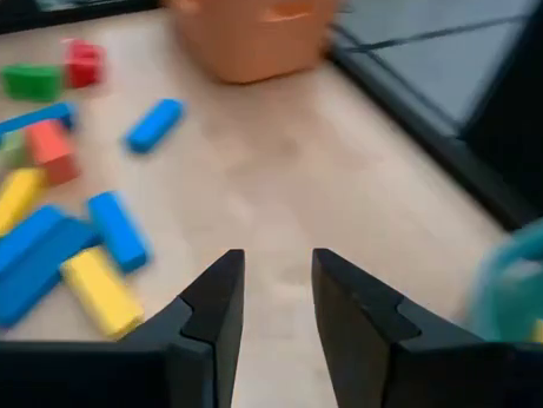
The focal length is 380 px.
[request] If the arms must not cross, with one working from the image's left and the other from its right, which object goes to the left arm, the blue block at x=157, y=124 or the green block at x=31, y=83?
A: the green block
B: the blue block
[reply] A
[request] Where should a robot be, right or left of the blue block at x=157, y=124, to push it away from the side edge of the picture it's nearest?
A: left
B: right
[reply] A
